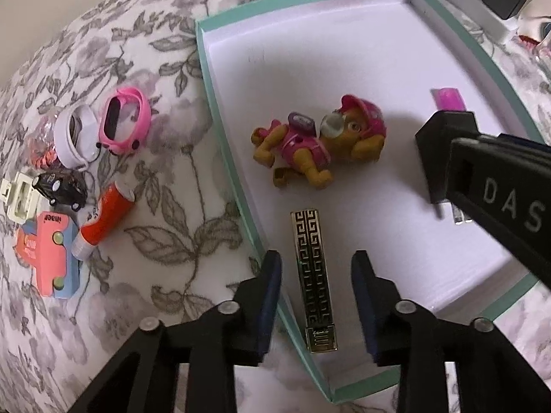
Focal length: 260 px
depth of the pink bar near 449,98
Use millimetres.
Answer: In this image, the depth of the pink bar near 449,98 is roughly 181 mm.
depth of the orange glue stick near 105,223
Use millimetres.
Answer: In this image, the depth of the orange glue stick near 105,223 is roughly 144 mm.
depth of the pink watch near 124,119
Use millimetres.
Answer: In this image, the depth of the pink watch near 124,119 is roughly 184 mm.
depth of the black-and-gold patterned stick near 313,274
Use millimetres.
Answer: In this image, the depth of the black-and-gold patterned stick near 313,274 is roughly 134 mm.
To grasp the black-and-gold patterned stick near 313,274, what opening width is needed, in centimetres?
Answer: The real-world width of the black-and-gold patterned stick near 313,274 is close to 1.5 cm.
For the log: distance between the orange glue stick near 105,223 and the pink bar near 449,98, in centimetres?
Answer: Going straight from the orange glue stick near 105,223 to the pink bar near 449,98 covers 27.6 cm.
